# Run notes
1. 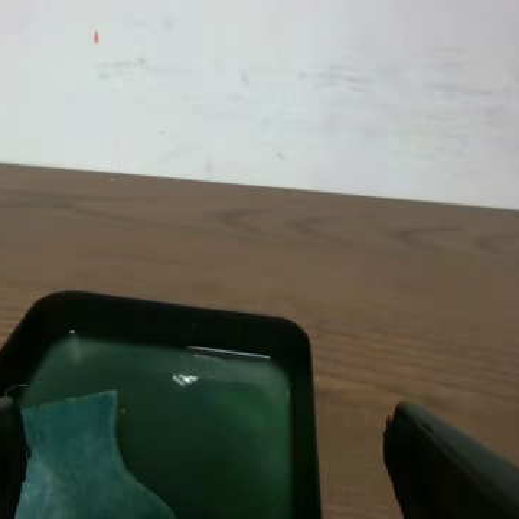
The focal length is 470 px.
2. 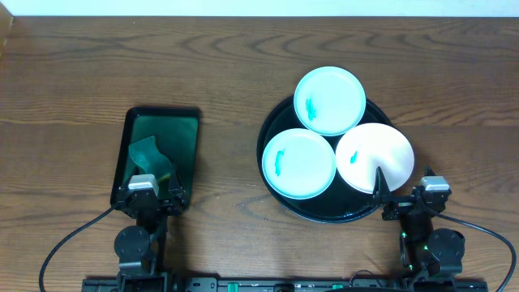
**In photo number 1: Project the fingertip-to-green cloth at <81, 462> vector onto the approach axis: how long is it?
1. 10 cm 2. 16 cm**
1

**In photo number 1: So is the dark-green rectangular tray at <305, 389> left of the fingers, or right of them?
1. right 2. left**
1

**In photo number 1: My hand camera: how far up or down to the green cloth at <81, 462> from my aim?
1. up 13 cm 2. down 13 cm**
2

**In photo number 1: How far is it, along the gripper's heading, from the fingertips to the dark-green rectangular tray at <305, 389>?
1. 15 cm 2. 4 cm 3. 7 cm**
1

